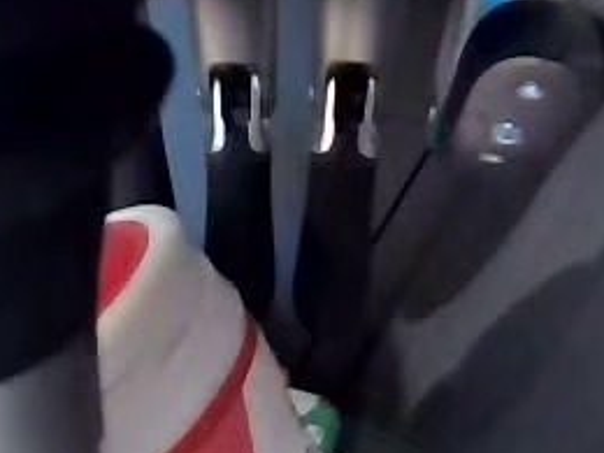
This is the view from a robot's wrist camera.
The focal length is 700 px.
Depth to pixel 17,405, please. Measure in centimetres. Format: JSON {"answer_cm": 6.5}
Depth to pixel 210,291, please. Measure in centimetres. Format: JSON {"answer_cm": 10.4}
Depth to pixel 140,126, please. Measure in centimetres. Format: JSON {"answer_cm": 6.0}
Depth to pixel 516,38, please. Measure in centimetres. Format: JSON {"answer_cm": 10.8}
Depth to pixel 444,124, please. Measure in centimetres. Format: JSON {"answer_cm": 11.7}
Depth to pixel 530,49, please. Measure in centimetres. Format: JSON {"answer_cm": 10.8}
